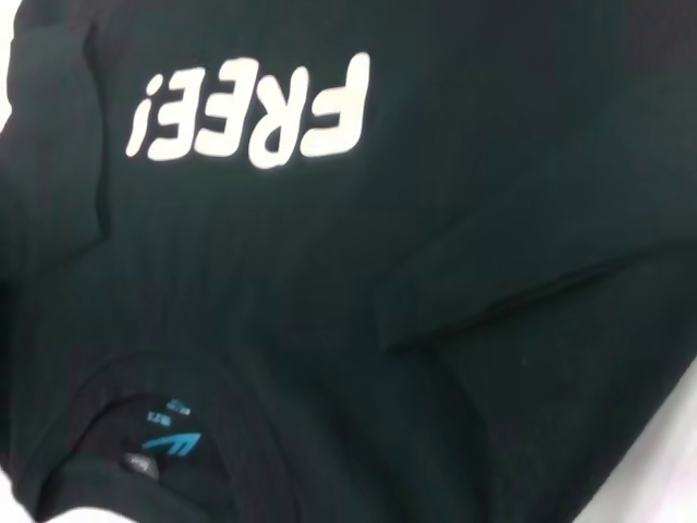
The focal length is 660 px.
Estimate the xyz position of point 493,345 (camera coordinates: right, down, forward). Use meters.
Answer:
(0.049, 0.029, 0.233)

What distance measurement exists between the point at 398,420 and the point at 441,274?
0.06 m

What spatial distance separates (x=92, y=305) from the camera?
0.37 meters

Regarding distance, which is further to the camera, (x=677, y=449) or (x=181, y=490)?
(x=181, y=490)

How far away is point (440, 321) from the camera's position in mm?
245

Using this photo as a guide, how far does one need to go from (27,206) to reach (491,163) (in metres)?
0.33

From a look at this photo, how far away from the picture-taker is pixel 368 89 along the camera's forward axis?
292 millimetres

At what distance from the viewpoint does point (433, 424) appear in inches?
9.41

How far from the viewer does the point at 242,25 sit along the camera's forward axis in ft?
1.17

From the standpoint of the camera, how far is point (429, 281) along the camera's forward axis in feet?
0.82

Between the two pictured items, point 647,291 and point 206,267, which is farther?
point 206,267

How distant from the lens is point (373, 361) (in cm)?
25.8

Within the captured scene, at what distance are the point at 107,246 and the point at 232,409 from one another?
5.65 inches

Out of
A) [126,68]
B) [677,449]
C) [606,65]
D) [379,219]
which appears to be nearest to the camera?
[677,449]

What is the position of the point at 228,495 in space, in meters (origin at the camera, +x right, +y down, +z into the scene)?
(-0.054, 0.098, 0.282)

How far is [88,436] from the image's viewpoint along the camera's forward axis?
345mm

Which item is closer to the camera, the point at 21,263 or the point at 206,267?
the point at 206,267

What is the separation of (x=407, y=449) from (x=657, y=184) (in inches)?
4.89

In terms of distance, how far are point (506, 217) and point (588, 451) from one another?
83mm

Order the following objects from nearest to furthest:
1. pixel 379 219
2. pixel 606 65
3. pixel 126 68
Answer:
pixel 606 65 < pixel 379 219 < pixel 126 68

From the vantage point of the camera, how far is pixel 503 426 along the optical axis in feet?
0.74

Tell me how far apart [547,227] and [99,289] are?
0.26 m

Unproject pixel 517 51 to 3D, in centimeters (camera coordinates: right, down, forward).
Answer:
(6.2, -8.0, 25.2)
